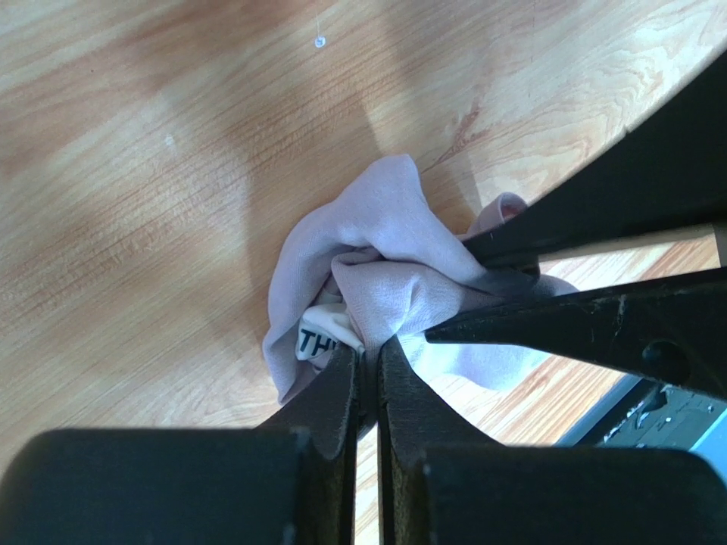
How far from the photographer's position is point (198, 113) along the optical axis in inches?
4.87

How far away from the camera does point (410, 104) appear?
0.504 ft

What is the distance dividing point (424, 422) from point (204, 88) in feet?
0.313

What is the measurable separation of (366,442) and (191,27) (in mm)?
102

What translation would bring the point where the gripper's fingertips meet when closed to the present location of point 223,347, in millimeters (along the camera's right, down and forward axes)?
(-45, 3, 1)

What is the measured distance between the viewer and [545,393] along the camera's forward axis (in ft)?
0.846

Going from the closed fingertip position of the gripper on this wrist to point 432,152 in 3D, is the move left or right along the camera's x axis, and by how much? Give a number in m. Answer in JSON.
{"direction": "right", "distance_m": 0.021}

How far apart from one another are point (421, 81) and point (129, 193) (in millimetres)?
91

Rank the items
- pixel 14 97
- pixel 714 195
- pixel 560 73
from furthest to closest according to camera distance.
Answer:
pixel 560 73, pixel 14 97, pixel 714 195

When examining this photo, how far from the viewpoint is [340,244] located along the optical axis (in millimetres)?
133

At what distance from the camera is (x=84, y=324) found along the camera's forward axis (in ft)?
0.418

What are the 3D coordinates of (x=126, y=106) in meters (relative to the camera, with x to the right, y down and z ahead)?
(-0.055, -0.039, 0.115)

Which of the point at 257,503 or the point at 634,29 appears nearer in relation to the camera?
the point at 257,503

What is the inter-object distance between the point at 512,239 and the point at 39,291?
4.54 inches

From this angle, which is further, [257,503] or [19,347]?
[19,347]

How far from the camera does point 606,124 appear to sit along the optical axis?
206 millimetres

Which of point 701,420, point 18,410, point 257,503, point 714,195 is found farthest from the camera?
point 701,420

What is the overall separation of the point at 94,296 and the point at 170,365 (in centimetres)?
3.0

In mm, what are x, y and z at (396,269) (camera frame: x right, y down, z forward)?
(9, -1, 130)

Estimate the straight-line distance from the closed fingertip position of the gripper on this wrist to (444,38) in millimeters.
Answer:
96

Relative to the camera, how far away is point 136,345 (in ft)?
0.447

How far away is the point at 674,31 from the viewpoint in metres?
0.207

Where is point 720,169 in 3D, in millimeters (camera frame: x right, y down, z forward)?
(51, -15, 69)

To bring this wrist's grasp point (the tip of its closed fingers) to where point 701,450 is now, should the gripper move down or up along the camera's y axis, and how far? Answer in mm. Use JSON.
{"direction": "down", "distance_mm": 133}

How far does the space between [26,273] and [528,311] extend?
0.388ft

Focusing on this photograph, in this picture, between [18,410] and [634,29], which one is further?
[634,29]

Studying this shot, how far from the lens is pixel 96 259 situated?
0.123 m
